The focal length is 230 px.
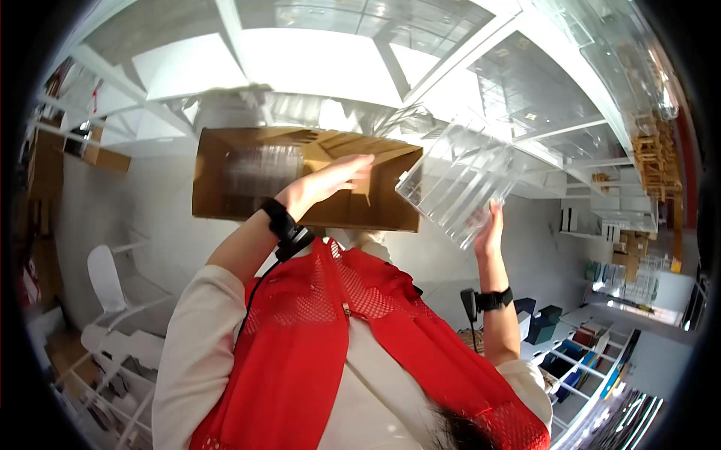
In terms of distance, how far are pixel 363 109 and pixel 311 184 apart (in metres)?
0.667

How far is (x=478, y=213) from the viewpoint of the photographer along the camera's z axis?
19.01 inches

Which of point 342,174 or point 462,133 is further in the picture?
point 462,133

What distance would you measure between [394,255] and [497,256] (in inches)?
39.01

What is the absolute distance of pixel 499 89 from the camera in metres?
0.515

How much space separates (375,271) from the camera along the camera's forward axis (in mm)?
451

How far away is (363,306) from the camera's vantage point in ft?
1.066

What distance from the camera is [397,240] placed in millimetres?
1287

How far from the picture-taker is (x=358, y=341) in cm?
23.4

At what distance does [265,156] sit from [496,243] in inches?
37.96

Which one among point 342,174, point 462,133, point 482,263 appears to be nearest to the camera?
point 342,174

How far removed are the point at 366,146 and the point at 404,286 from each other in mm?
645

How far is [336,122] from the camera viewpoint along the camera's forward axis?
2.858ft

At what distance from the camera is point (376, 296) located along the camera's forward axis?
359 mm

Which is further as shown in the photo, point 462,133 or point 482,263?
point 462,133

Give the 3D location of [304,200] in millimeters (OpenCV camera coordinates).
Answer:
(-87, -35, 336)

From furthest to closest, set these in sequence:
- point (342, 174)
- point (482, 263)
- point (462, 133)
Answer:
point (462, 133) > point (482, 263) > point (342, 174)

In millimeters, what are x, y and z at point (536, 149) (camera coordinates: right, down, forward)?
(751, -322, 749)

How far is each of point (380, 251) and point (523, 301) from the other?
1.640 meters

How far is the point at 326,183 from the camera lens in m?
0.348

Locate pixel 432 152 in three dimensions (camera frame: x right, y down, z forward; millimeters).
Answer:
(424, -435, 1317)

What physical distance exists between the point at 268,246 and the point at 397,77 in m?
0.535
